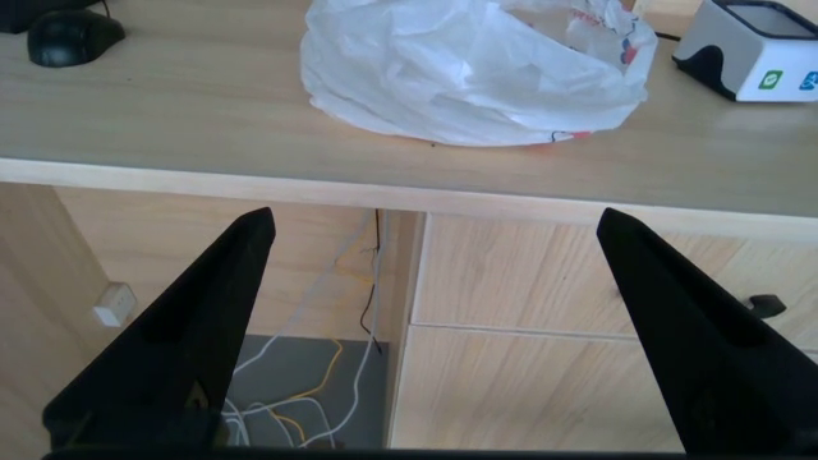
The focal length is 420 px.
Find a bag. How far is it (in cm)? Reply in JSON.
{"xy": [473, 64], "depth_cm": 22.7}
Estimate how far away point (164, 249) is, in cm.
96.3
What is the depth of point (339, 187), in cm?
27.0
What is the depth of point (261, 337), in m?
1.196
